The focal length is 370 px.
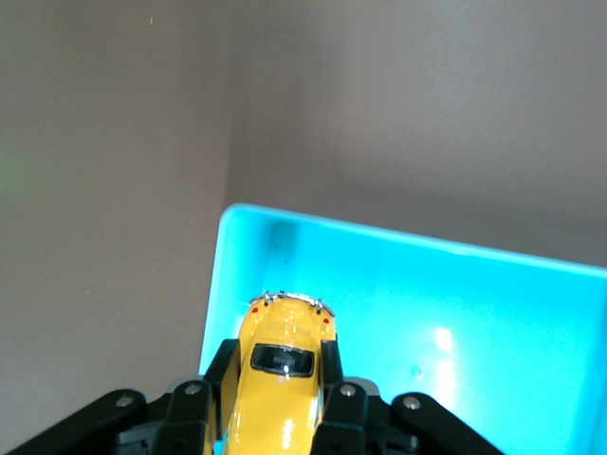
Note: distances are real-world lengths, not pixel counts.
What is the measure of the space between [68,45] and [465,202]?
404 mm

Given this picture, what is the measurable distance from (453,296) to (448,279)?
0.050 feet

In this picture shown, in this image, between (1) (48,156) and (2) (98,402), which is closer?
(2) (98,402)

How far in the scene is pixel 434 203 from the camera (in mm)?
312

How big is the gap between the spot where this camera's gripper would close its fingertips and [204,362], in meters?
0.101

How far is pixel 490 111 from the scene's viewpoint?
30.1 centimetres

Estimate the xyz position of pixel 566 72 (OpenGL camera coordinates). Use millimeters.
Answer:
(209, 125, -291)

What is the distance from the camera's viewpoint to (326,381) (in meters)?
0.124

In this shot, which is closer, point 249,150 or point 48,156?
point 249,150

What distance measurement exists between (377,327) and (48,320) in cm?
33.4

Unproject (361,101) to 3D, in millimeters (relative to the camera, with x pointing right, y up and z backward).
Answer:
(48, 110, -317)

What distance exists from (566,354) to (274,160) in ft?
0.970

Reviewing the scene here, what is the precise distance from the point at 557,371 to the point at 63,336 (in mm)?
465

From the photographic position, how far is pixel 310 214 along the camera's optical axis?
1.081ft

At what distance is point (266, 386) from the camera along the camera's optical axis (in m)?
0.143

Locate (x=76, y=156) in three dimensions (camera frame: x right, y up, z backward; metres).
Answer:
(-0.229, 0.072, -0.363)

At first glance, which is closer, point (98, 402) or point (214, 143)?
point (98, 402)

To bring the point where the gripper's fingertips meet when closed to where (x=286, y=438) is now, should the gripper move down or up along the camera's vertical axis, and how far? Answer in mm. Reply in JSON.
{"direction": "down", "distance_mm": 18}

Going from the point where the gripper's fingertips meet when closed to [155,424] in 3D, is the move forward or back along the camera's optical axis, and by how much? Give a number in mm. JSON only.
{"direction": "back", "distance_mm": 56}

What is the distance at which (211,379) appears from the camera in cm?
12.5

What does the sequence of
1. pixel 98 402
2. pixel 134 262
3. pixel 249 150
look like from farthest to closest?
pixel 134 262
pixel 249 150
pixel 98 402

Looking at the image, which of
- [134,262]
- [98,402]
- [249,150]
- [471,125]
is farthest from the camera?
[134,262]

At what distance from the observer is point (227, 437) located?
0.139 metres

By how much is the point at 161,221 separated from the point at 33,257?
0.150 meters

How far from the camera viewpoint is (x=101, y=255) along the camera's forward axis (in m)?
0.364

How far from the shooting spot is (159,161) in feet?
1.147

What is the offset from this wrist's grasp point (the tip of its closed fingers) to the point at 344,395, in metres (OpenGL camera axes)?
(0.023, 0.008, 0.051)
